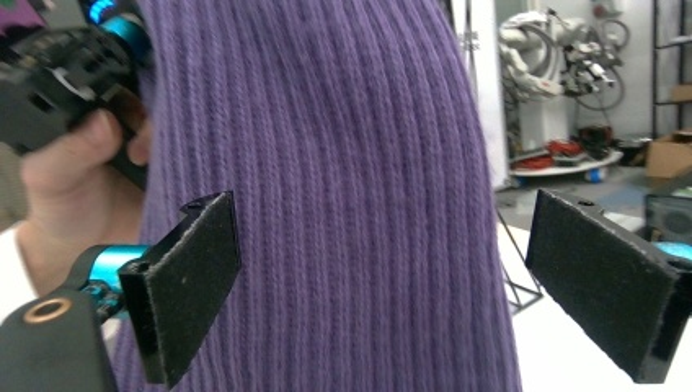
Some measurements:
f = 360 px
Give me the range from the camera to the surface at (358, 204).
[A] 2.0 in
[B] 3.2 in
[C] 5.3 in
[C] 5.3 in
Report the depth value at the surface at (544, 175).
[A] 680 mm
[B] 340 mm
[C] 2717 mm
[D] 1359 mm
[C] 2717 mm
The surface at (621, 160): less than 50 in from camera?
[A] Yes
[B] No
[B] No
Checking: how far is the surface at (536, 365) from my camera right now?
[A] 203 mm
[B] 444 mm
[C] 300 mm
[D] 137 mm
[C] 300 mm
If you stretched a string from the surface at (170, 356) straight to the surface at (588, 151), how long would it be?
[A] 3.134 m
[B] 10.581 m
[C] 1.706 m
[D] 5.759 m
[A] 3.134 m
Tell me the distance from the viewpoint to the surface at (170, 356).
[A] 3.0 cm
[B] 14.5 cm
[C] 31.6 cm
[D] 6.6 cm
[D] 6.6 cm
